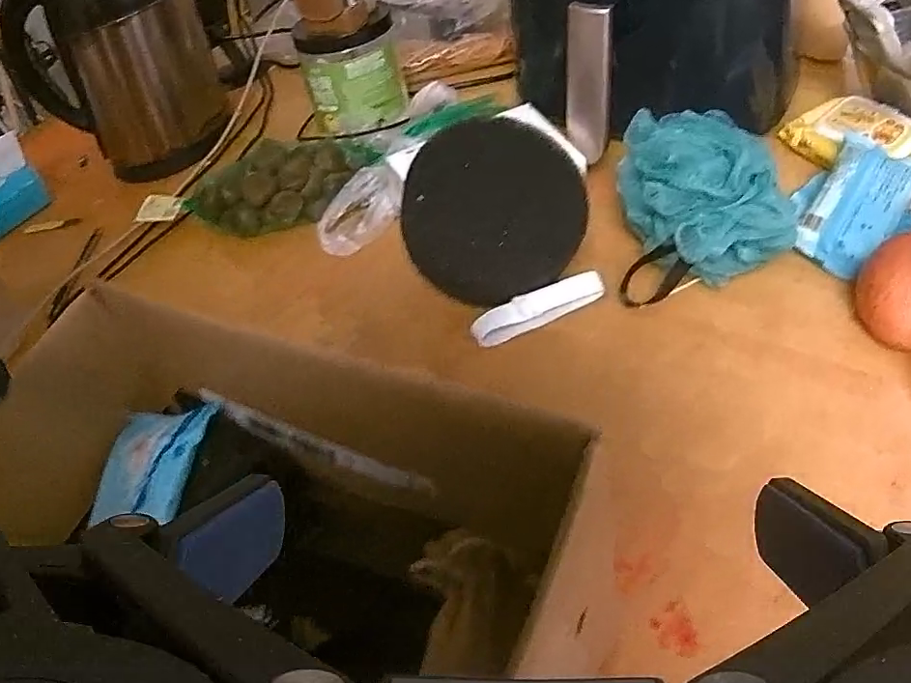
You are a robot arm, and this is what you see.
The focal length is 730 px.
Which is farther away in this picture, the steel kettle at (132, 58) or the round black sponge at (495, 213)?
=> The steel kettle, it's more distant.
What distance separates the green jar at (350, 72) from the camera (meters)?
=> Looks like 0.635 m.
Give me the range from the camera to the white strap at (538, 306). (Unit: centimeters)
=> 48.9 cm.
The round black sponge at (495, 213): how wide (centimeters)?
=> My estimate is 13.2 cm.
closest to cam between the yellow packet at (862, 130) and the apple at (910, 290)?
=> The apple is nearer the lens.
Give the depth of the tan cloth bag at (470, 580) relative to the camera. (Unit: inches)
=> It's about 10.2 in away.
